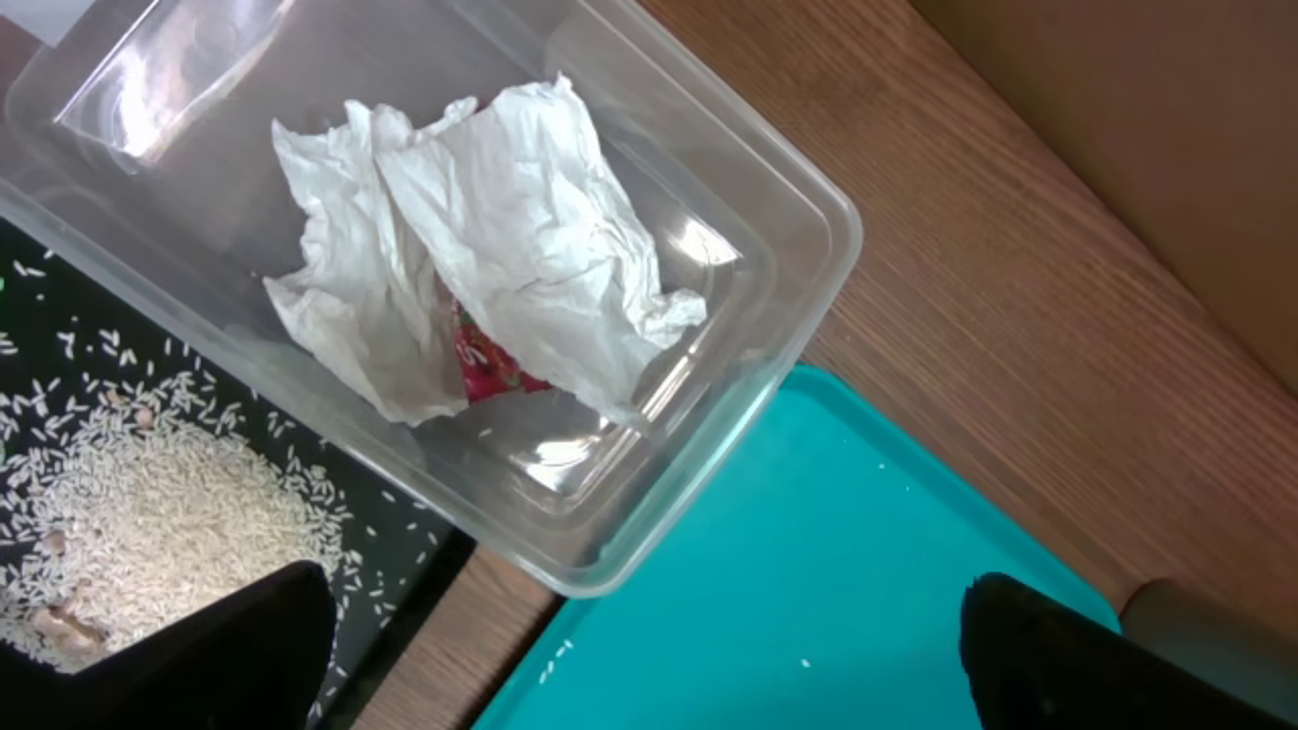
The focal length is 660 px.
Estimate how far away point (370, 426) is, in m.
0.27
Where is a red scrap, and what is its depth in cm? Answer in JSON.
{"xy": [483, 370], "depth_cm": 27.4}
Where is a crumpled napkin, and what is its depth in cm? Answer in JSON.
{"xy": [487, 242], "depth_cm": 27.9}
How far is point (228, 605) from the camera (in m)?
0.08
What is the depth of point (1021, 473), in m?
0.39
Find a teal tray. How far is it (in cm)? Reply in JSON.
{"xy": [814, 589], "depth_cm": 36.5}
